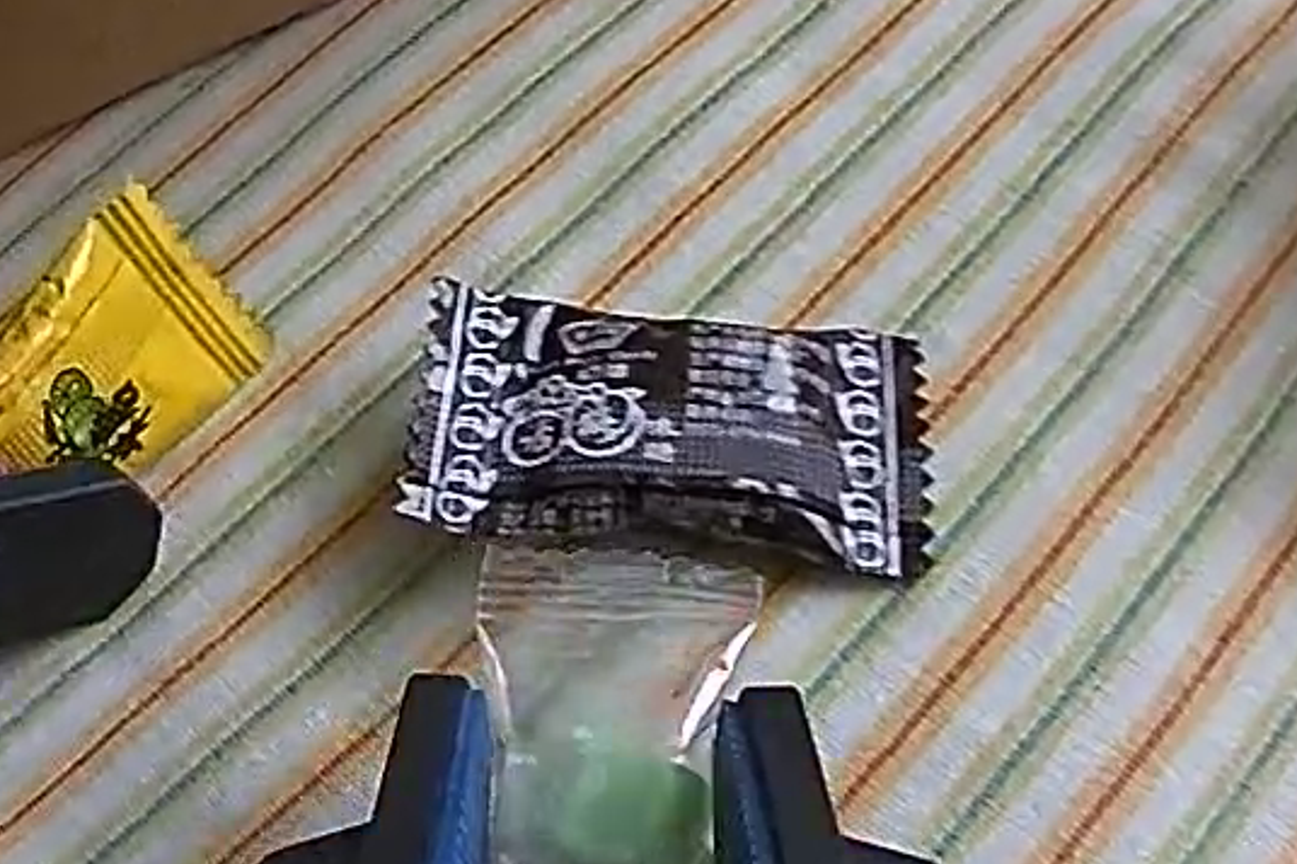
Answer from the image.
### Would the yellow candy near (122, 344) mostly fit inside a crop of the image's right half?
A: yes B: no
B: no

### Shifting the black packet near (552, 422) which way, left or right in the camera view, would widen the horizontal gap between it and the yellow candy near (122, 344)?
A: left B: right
B: right

